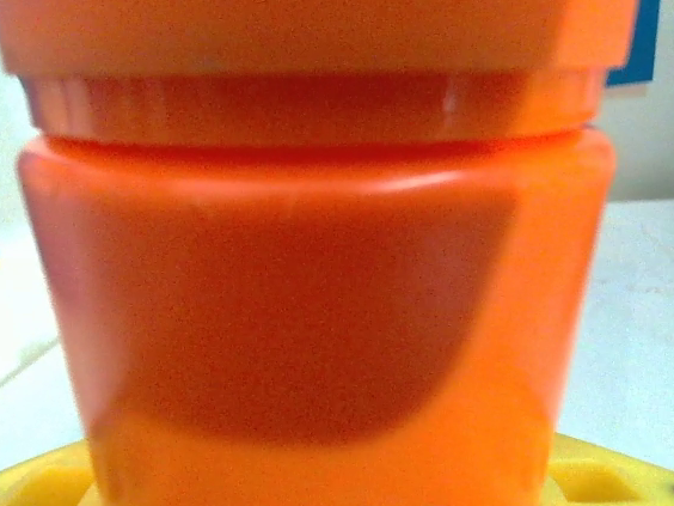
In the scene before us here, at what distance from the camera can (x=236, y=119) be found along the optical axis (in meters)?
0.048

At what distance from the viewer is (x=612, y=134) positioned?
23.68 inches

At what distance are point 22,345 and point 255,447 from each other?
62.1cm

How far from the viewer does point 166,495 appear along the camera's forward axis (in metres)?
0.058

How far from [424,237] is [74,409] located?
1.648 ft

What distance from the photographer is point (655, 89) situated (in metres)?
0.564

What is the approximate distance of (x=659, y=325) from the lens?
38.3 centimetres

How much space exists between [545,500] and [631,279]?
1.494 feet

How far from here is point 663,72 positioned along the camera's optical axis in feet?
1.816

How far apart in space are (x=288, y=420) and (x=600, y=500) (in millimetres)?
48

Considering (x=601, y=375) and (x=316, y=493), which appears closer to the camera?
(x=316, y=493)

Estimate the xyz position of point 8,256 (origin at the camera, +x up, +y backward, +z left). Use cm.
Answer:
(-0.4, -53.6, 38.7)

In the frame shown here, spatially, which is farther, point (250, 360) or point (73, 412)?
point (73, 412)

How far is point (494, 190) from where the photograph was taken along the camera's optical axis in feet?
0.161

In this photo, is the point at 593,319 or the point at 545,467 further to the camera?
the point at 593,319

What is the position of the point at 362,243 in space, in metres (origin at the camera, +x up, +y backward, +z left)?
(0.001, -0.046, -0.002)

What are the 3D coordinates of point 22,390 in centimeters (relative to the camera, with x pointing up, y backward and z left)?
(-15.0, -49.1, 34.3)

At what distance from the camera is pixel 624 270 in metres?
0.456

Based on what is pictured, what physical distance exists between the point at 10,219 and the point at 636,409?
0.645 meters

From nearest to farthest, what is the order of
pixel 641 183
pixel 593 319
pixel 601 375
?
pixel 601 375
pixel 593 319
pixel 641 183

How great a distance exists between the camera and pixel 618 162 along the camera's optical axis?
0.614 metres

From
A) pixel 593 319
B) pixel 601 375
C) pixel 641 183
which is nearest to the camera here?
pixel 601 375

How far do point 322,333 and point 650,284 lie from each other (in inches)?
18.73
